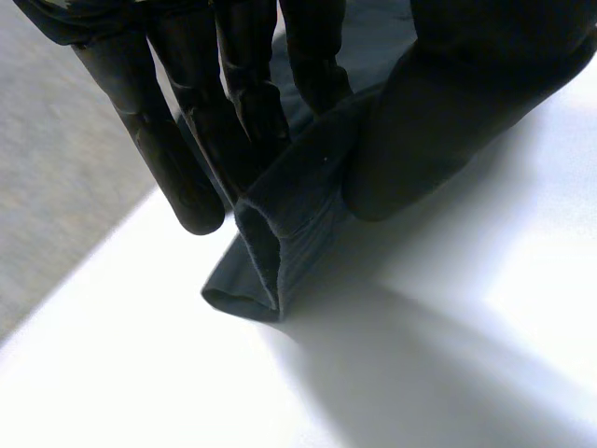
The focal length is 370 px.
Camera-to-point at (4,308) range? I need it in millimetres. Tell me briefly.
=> I'd say 606 mm.
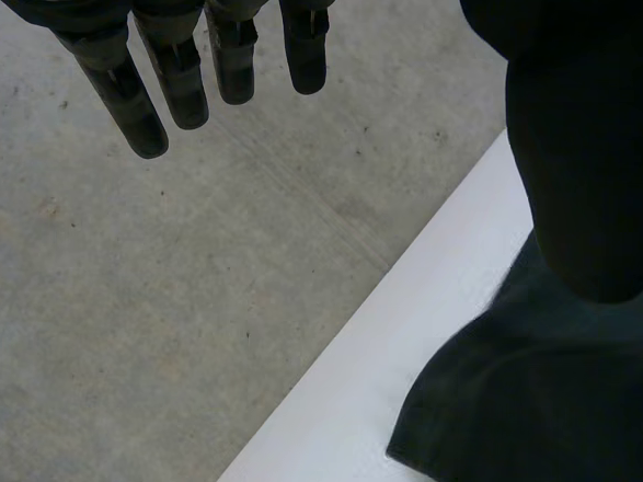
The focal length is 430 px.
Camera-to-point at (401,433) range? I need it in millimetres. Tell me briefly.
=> I'd say 302 mm.
